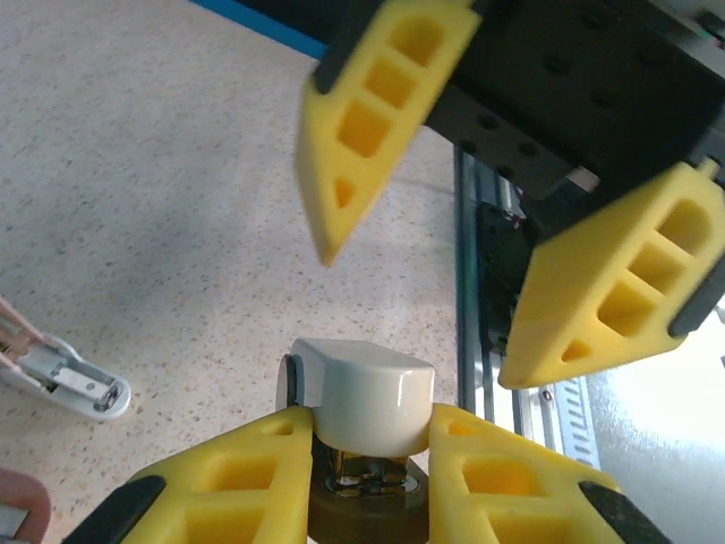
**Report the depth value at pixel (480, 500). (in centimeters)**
5.8

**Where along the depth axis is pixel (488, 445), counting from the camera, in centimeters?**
7.2

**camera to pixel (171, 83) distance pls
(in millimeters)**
446

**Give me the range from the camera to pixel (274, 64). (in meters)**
0.537

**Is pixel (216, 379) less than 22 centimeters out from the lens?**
Nope

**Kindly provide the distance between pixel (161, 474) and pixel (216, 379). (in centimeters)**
25.1

